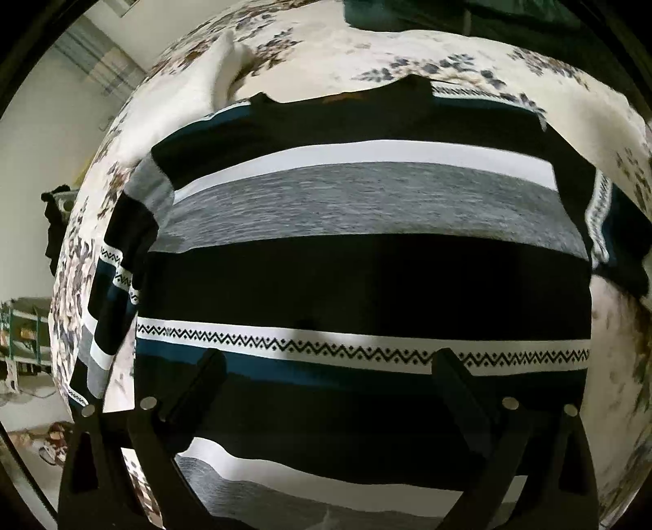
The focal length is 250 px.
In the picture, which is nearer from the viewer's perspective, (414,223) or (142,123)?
(414,223)

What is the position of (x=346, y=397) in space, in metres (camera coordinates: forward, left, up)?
(0.160, -0.013, -0.086)

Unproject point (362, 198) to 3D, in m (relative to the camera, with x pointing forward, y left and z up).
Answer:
(0.191, -0.027, 0.061)

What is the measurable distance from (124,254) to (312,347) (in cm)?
27.5

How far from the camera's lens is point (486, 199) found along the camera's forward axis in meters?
0.164

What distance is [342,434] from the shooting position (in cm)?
15.3

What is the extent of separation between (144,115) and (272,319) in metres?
0.450

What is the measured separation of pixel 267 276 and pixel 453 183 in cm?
16.9

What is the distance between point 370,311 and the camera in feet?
0.560

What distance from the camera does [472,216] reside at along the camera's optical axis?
16.5 centimetres

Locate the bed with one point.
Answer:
[408,53]

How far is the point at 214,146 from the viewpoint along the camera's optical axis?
239mm

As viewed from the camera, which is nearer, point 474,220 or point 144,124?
point 474,220

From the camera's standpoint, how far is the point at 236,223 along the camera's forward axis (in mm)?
217

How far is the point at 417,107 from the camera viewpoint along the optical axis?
0.200m

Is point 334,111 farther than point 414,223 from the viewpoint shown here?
Yes

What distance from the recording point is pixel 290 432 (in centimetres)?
16.1

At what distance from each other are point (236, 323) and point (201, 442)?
126 mm
